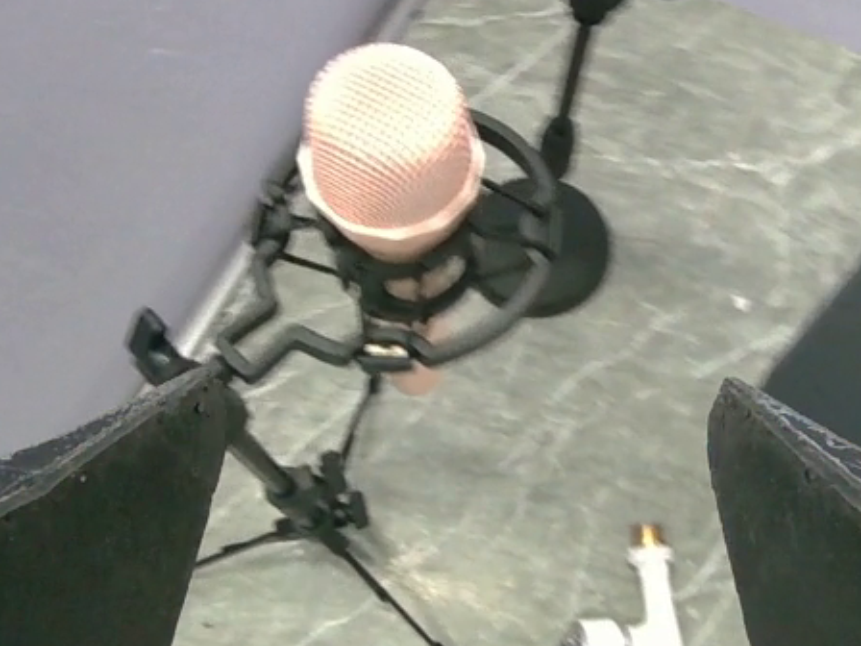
Does the microphone @ (x=391, y=152) lie left or right of the jaws? Answer: Should be left.
How far is the microphone @ (x=391, y=152) from where the picture was taken? Round it. Answer: Somewhere near 20 centimetres.
